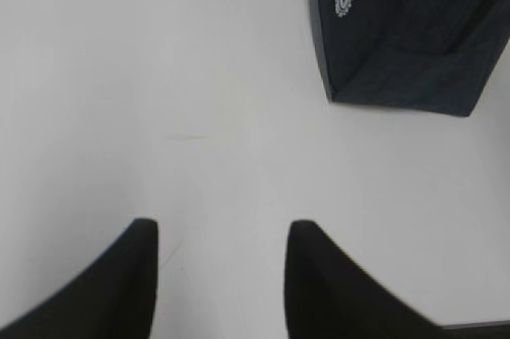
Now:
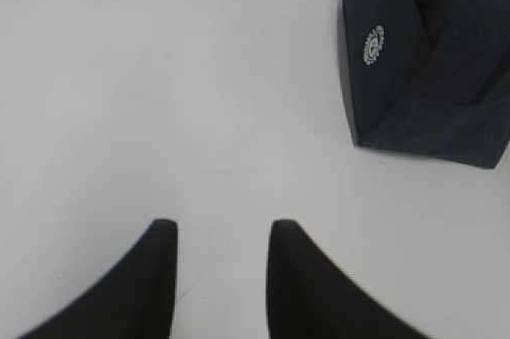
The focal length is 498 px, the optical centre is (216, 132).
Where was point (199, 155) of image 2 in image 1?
[170, 122]
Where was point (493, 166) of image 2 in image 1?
[468, 114]
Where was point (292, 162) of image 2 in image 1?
[266, 124]
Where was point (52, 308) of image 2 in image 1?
[26, 292]
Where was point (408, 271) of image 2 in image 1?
[386, 227]
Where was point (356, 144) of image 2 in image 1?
[330, 99]
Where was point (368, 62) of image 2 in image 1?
[340, 14]
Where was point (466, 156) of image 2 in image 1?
[442, 106]
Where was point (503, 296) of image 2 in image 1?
[480, 246]
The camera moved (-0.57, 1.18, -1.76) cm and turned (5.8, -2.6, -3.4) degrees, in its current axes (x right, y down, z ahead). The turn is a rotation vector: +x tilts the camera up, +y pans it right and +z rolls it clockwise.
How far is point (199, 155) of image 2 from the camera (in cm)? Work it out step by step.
In image 1: (170, 122)
Lens distortion: small
Corrected for the turn = (170, 122) rotated by (-5.8, 2.6, 3.4) degrees = (192, 170)
Shift in y = 170 - 155 = 15 px
Pixels from centre = 170 - 132 = 38 px
Depth = (focal length · move down - pixels from centre · move ahead) / shift = (498 · 1.18 - 38 · (-1.76)) / 15 = (587.64 - (-66.88)) / 15 = 654.52 / 15 = 43.6 cm
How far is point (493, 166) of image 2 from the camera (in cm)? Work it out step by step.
In image 1: (468, 114)
Lens distortion: small
Corrected for the turn = (468, 114) rotated by (-5.8, 2.6, 3.4) degrees = (497, 181)
Shift in y = 181 - 166 = 15 px
Pixels from centre = 181 - 132 = 49 px
Depth = (focal length · move down - pixels from centre · move ahead) / shift = (498 · 1.18 - 49 · (-1.76)) / 15 = (587.64 - (-86.24)) / 15 = 673.88 / 15 = 44.9 cm
